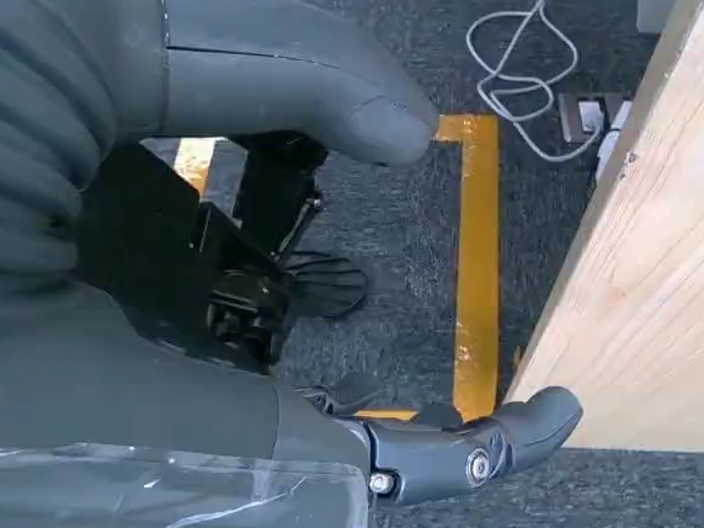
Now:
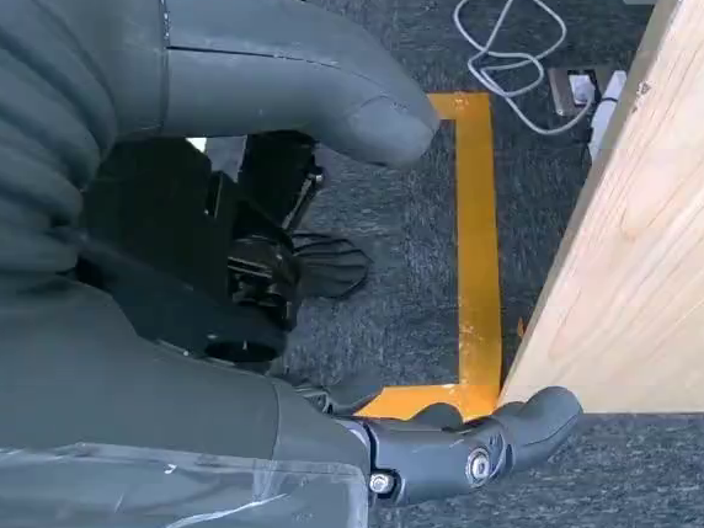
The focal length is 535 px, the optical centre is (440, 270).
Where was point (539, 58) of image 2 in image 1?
[549, 83]
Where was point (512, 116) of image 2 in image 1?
[519, 141]
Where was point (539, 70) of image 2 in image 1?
[549, 95]
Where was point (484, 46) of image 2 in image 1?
[495, 69]
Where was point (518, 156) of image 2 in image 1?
[524, 182]
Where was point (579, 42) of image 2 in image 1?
[590, 69]
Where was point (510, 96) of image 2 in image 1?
[518, 121]
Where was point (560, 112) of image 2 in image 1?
[568, 139]
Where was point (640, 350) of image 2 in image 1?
[634, 394]
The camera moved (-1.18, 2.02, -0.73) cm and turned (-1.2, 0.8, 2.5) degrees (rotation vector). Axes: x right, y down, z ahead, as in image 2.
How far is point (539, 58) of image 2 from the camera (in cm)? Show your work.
In image 1: (549, 83)
Lens distortion: small
Corrected for the turn = (549, 83) rotated by (1.2, -0.8, -2.5) degrees = (534, 66)
Parallax in y = 66 - 58 = 8 px, too small to triangulate
Depth: about 104.1 cm
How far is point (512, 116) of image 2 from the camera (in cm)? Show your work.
In image 1: (519, 141)
Lens distortion: small
Corrected for the turn = (519, 141) rotated by (1.2, -0.8, -2.5) degrees = (506, 126)
Parallax in y = 126 - 116 = 10 px
Pixels from centre = 126 - 270 = -144 px
Depth = (focal length * move down - pixels from centre * move ahead) / parallax = (535 * 2.02 - (-144) * (-0.73)) / 10 = (1080.7 - 105.12) / 10 = 975.58 / 10 = 97.6 cm
